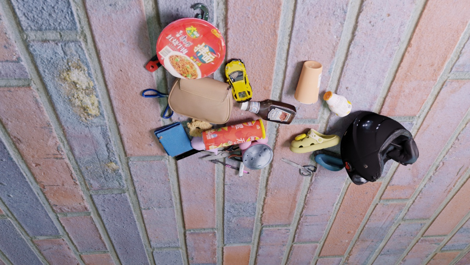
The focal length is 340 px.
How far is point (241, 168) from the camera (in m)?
1.360
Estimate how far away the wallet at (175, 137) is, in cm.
124.3
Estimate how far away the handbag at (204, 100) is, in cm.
107.1
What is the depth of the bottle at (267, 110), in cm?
117.0
